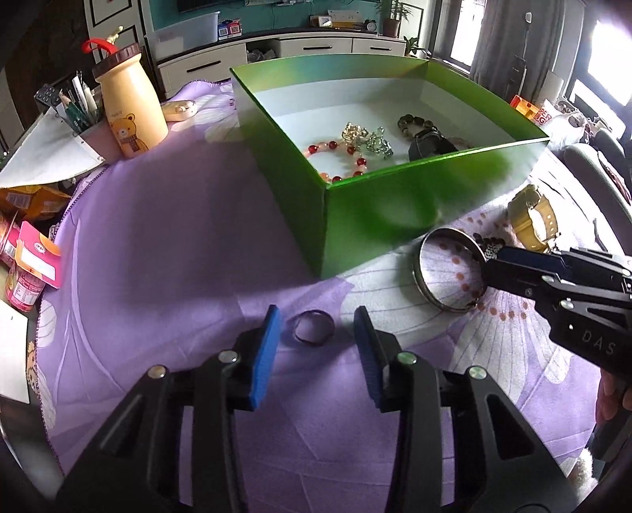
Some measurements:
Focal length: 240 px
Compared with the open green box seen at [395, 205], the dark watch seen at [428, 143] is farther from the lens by 8.9 cm.
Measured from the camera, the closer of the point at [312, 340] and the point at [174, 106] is the point at [312, 340].
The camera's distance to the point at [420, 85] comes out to 27.2 cm.
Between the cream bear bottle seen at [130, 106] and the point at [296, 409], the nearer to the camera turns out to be the point at [296, 409].
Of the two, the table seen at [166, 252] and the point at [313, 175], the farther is the table seen at [166, 252].
